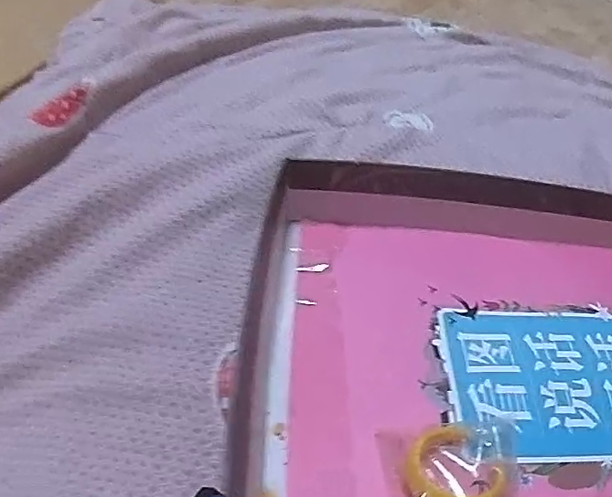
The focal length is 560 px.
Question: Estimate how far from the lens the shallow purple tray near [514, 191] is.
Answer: 29.4 cm

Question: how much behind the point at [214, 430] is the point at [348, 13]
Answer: 33.9 cm

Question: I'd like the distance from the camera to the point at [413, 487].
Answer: 18.1 cm

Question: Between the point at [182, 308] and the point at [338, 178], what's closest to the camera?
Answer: the point at [182, 308]

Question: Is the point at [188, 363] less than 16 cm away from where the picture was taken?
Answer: no

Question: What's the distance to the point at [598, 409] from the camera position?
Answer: 21.3 cm

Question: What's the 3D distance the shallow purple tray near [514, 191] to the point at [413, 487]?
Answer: 18.0 cm

